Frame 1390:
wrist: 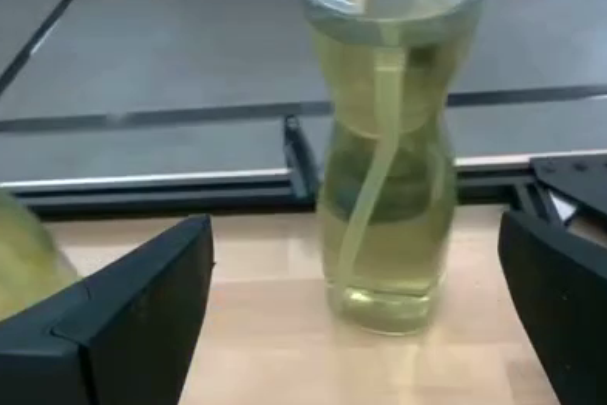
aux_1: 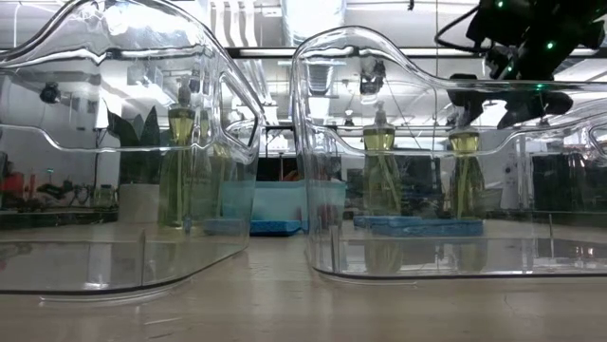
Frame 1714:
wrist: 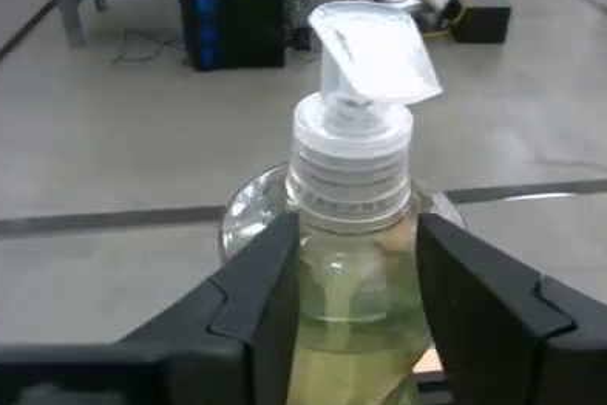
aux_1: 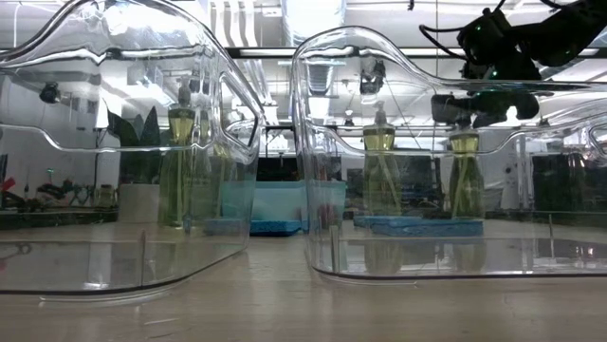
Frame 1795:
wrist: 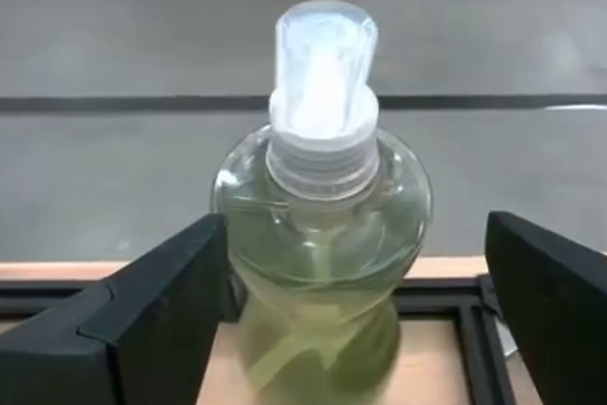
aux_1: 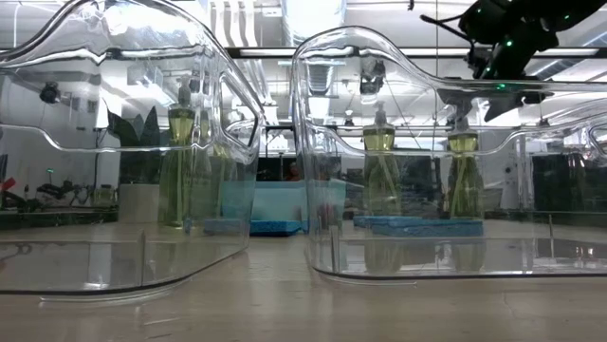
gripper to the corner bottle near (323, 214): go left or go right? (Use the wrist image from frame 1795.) Left.
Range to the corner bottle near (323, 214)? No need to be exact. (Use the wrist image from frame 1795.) 0.12 meters.
